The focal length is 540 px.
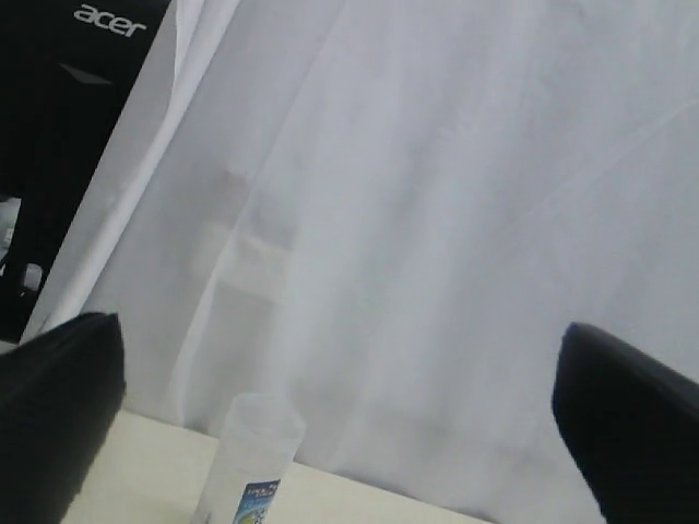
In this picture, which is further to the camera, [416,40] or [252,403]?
[416,40]

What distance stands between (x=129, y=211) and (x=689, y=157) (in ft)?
2.37

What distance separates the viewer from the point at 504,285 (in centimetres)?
74.1

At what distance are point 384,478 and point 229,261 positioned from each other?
1.315 ft

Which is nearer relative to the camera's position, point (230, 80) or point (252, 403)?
point (252, 403)

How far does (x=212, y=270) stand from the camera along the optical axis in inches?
27.33

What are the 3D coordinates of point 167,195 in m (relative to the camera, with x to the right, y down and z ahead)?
(-0.223, -0.052, 0.671)

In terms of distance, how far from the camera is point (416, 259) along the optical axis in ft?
2.37

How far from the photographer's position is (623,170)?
71.6cm

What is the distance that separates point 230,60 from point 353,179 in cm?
20.5

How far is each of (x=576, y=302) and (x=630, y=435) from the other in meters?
0.73

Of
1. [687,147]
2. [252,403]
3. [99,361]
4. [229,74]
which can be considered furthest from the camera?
[687,147]

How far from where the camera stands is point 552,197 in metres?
0.72

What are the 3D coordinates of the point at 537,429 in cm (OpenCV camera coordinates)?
(28.1, 28.3, 79.8)

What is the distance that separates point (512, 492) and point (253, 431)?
1.609ft

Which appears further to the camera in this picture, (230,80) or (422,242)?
(422,242)

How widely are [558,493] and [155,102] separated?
2.612 feet

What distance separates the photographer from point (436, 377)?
766mm

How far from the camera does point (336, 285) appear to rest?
72.1cm

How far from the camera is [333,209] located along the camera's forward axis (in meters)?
0.69

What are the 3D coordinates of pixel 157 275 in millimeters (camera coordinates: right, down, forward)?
(-244, 49, 695)

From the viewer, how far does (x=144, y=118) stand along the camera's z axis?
62.6 cm

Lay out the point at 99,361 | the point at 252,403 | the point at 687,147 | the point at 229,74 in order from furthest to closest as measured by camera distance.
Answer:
1. the point at 687,147
2. the point at 229,74
3. the point at 252,403
4. the point at 99,361
